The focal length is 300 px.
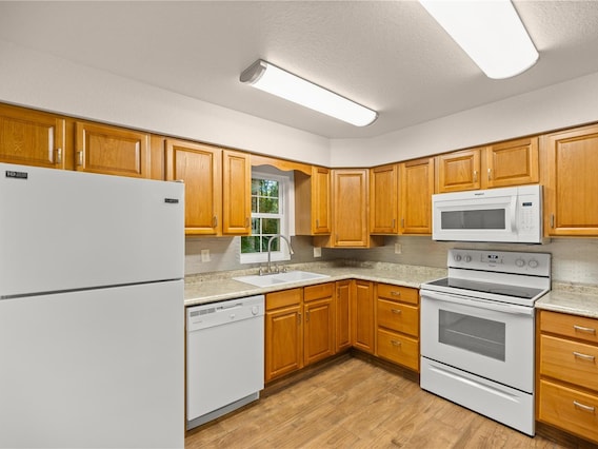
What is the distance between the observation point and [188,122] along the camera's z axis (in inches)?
91.4

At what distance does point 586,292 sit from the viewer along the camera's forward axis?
7.27ft

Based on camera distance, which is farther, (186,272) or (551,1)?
(186,272)

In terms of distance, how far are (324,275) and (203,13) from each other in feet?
7.65

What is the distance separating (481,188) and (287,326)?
2.02 m

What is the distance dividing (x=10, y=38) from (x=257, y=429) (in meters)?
2.75

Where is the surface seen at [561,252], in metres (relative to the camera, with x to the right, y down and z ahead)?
(2.06, 0.22, 2.35)

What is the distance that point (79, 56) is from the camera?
5.88 feet

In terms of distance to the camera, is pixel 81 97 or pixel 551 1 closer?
pixel 551 1

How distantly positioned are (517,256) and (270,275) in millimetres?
2205

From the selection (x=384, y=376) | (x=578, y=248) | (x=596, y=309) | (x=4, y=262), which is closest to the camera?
(x=4, y=262)

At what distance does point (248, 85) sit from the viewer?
2118 millimetres

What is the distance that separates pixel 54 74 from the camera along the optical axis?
1.79 m

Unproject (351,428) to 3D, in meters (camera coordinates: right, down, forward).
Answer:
(0.36, 1.41, 2.08)

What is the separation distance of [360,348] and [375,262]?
102 centimetres

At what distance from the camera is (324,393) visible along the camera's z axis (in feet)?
8.23

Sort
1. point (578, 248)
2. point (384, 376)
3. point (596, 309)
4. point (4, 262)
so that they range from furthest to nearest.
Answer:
point (384, 376)
point (578, 248)
point (596, 309)
point (4, 262)

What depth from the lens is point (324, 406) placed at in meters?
2.33

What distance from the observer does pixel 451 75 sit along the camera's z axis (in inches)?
78.6

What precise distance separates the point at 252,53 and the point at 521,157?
2.12 metres

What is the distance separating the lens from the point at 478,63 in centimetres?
171

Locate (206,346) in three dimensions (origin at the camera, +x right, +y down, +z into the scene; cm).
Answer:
(-63, 84, 208)
